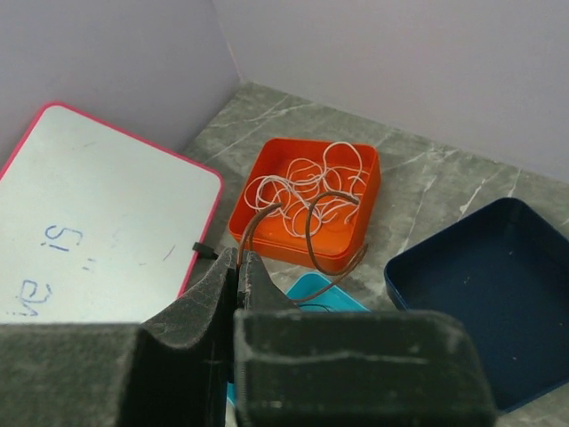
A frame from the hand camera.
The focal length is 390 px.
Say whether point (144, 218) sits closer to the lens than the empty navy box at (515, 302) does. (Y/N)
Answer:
N.
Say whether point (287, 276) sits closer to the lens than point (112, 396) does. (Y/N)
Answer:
N.
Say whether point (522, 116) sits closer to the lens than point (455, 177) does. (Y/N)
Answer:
Y.
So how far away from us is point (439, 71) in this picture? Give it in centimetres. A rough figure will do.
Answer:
51 centimeters.
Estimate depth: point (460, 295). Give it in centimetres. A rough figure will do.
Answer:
48 centimeters.
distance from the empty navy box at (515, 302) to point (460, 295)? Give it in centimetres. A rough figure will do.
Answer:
6 centimeters.
